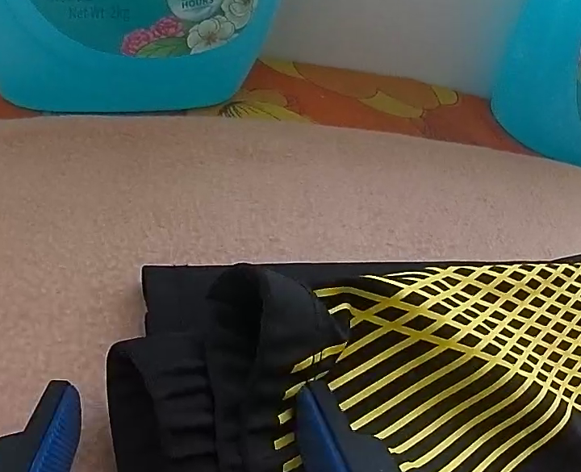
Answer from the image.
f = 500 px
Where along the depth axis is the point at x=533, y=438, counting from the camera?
Looks like 0.145 meters.

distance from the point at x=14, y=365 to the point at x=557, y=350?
roughly 0.191 meters

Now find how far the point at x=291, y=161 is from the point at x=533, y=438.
Looks like 0.156 meters.

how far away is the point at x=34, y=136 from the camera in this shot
0.194 meters or so.

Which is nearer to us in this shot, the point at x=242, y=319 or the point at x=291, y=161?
It looks like the point at x=242, y=319 is nearer.

